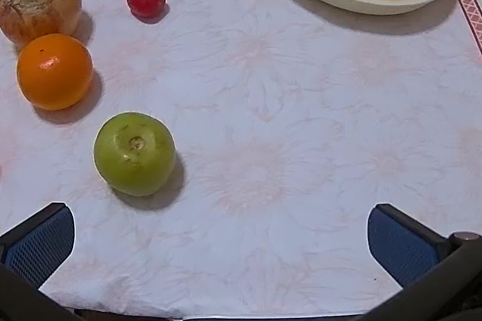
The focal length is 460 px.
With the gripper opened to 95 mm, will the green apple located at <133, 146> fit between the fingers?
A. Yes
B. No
A
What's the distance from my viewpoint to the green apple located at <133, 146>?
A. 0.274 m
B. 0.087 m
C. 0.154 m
A
